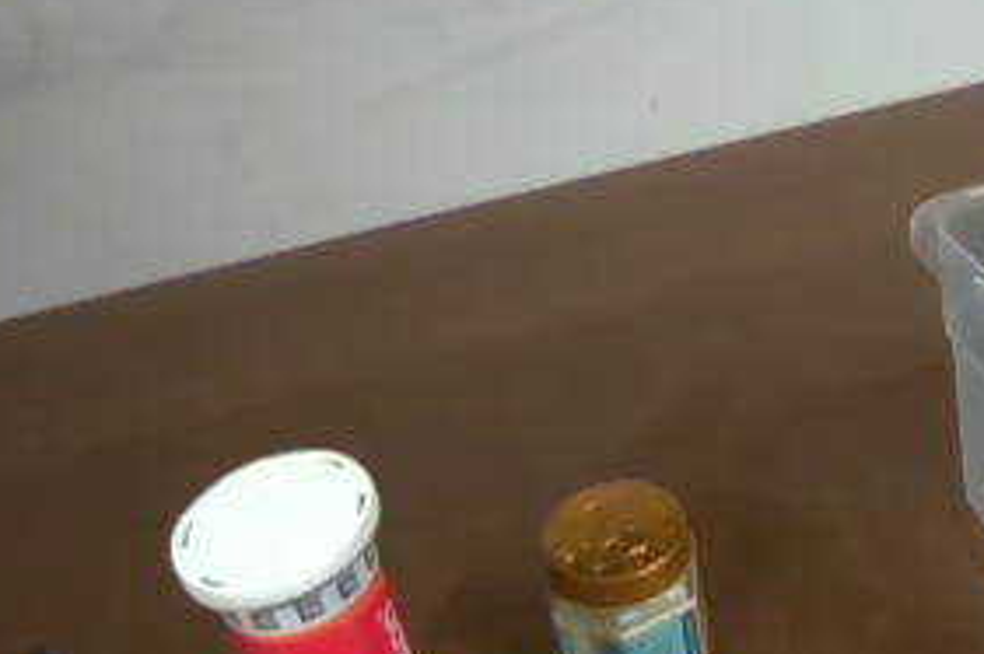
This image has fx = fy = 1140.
Looking at this photo, is the small amber jar at (614, 540) or the white cap at (278, 526) farther from where the picture was taken?
the small amber jar
Width across the white cap at (278, 526), please. Report lengths in centimetres.
roughly 3.2 centimetres
